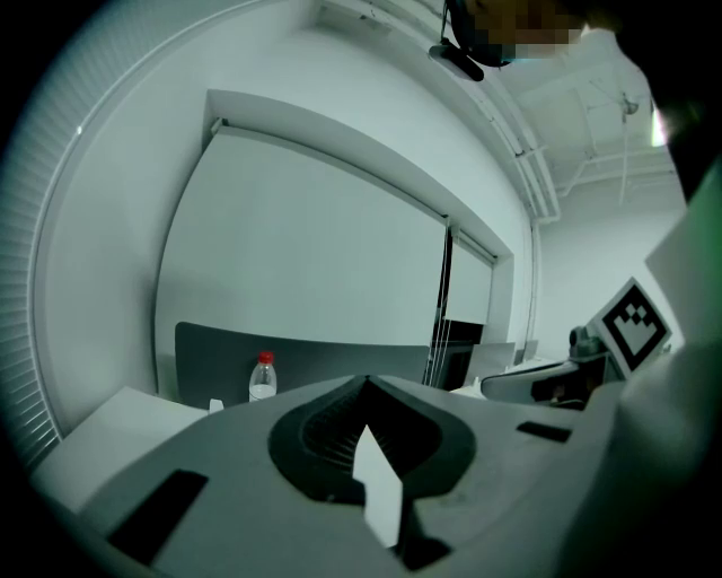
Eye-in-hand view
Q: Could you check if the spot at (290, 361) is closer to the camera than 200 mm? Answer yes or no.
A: No
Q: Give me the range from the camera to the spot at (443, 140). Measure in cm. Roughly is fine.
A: 81 cm
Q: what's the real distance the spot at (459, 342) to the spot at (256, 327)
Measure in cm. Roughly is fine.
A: 148 cm
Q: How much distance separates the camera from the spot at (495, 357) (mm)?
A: 958 mm
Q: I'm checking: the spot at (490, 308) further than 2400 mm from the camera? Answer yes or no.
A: No
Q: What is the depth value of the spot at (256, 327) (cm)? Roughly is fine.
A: 53 cm
